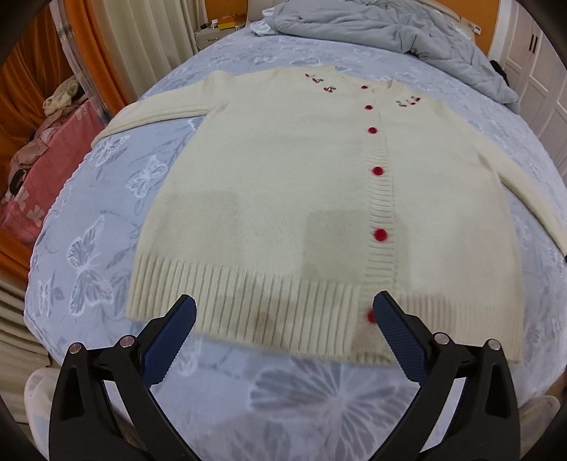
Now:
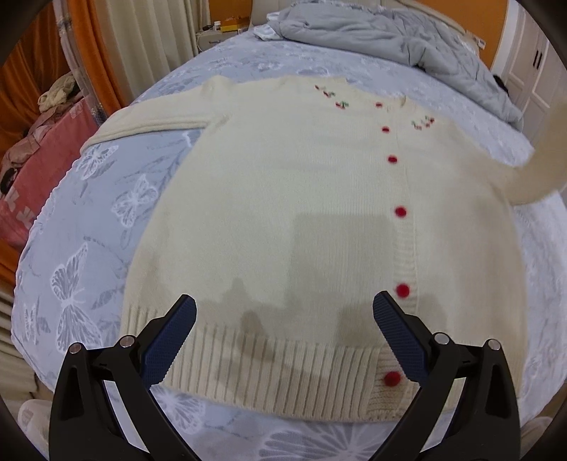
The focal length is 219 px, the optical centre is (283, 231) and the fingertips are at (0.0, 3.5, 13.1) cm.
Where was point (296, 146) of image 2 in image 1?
[286, 124]
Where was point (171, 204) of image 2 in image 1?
[179, 175]
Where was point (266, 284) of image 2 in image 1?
[260, 235]
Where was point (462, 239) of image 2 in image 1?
[444, 199]
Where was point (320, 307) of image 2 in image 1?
[304, 248]
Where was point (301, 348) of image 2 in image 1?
[287, 283]
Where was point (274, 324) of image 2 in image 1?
[264, 265]
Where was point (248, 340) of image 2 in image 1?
[241, 278]
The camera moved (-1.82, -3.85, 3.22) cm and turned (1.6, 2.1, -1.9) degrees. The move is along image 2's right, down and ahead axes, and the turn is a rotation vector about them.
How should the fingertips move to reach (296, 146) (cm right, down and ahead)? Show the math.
In image 1: (286, 124)
Lens distortion: small
Corrected for the turn = (286, 124) rotated by (-1.6, -2.1, 1.9) degrees = (281, 132)
Shift in x = 281 - 296 = -15 px
Pixels from centre = 281 - 283 = -2 px
Depth = (focal length · move right - pixels from centre · move ahead) / shift = (219 · (-1.82) - (-2) · 3.22) / (-15) = (-398.58 - (-6.44)) / (-15) = -392.14 / (-15) = 26.1 cm
Right of the camera ≈ 1.7 cm
Down from the camera ≈ -10.8 cm
From the fingertips = (right, down, depth) - fingertips = (1.7, -10.8, 26.1) - (0.0, 3.5, 13.1) = (1.7, -14.3, 13.0) cm
Is that point where the fingertips would close? no
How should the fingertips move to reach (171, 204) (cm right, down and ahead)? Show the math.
In image 1: (179, 175)
Lens distortion: too large to triangulate
Depth ≈ 21.0 cm
Right of the camera ≈ -11.8 cm
Down from the camera ≈ -2.8 cm
From the fingertips = (right, down, depth) - fingertips = (-11.8, -2.8, 21.0) - (0.0, 3.5, 13.1) = (-11.8, -6.3, 7.9) cm
Is that point where the fingertips would close? no
